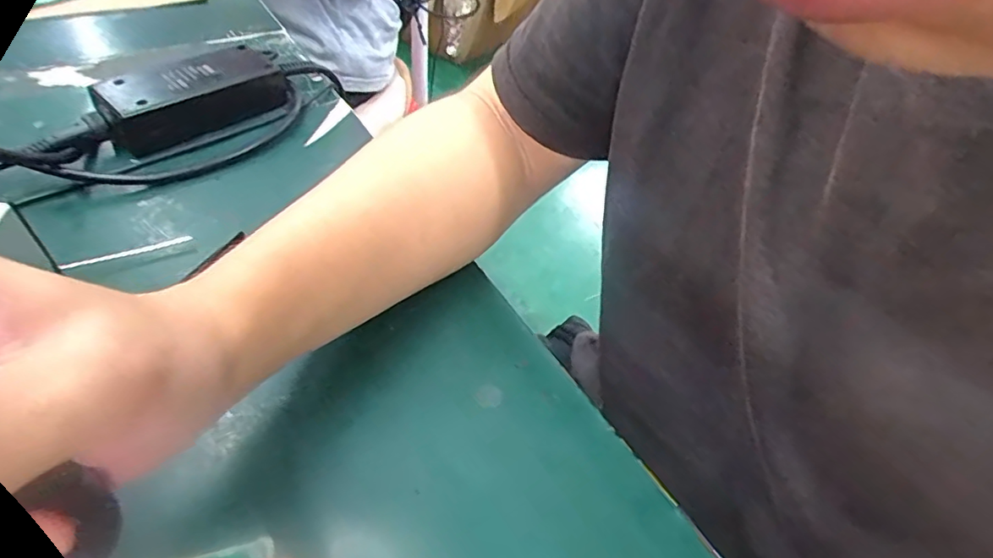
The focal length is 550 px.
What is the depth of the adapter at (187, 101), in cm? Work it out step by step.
Opposite edges: (107, 124), (280, 69)
Physical size: about 13.0 cm
Apparent size = sqrt((280 - 107)^2 + (124 - 69)^2) = 182 px
Depth = focal length * physical size / apparent size = 550 * 13.0 / 182 = 39.3 cm
